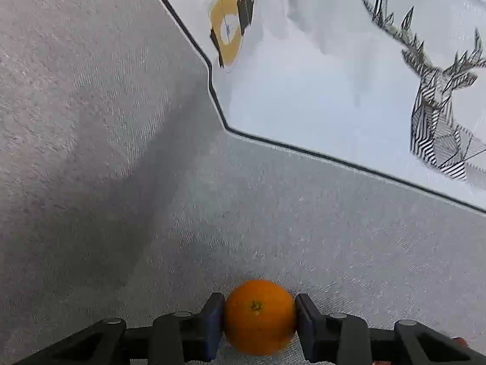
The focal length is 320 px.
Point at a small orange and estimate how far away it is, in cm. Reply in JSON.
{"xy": [258, 309], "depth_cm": 13.2}
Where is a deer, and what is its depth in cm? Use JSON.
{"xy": [441, 142], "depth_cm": 24.6}
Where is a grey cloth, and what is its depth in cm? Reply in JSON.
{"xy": [91, 187], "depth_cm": 12.5}
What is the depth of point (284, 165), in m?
0.23
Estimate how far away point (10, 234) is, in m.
0.09
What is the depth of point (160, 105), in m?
0.15
